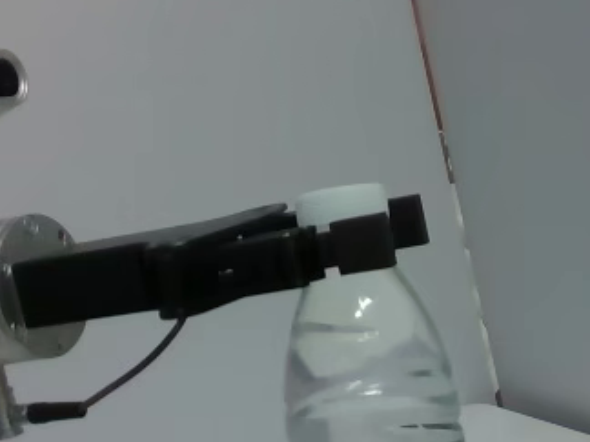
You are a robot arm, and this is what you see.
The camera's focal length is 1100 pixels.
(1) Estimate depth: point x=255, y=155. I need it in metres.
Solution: Somewhere near 0.855 m.
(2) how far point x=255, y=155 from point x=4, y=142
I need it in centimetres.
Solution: 18.4 cm
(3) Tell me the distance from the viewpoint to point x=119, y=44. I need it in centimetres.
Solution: It's about 81.7 cm away.
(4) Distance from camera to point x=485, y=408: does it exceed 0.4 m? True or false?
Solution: True.
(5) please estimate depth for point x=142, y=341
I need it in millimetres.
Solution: About 833 mm from the camera.
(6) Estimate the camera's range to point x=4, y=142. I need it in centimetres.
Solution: Close to 79.4 cm.
